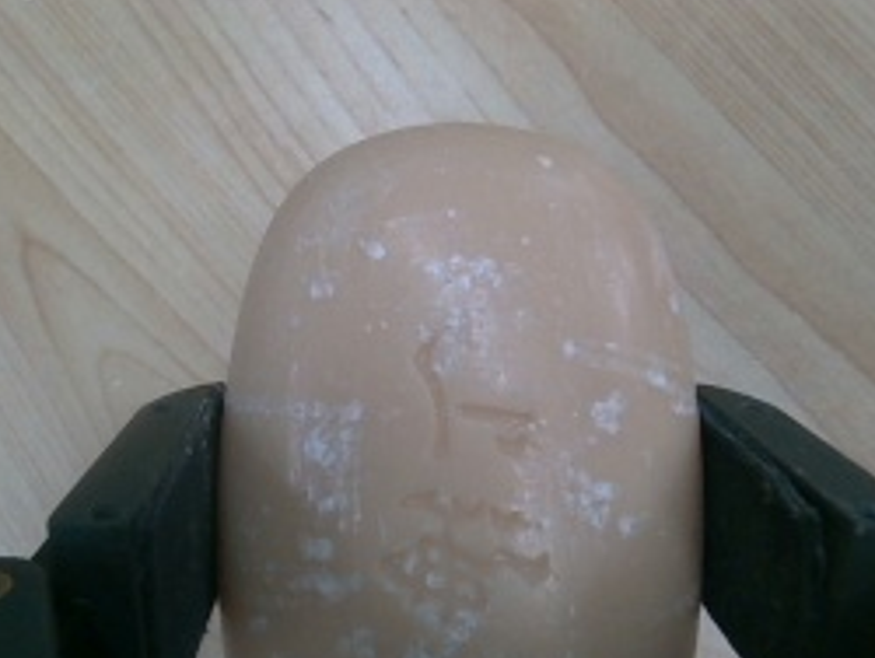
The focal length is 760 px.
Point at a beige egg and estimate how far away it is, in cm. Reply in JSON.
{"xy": [460, 449], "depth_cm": 7.0}
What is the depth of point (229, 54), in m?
0.166
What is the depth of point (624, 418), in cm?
7.3
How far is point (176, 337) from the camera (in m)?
0.157
